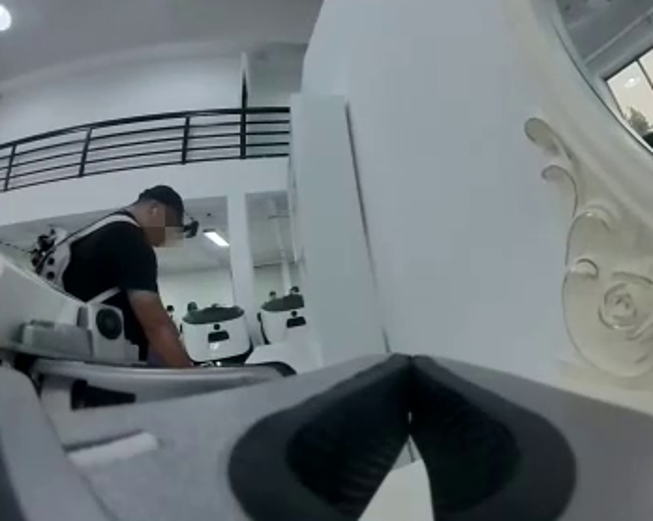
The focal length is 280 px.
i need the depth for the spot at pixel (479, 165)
~41 cm.
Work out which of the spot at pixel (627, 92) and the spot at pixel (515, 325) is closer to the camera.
The spot at pixel (627, 92).
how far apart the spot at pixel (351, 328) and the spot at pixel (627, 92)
~103 cm.
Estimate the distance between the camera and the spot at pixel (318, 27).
~189 cm.
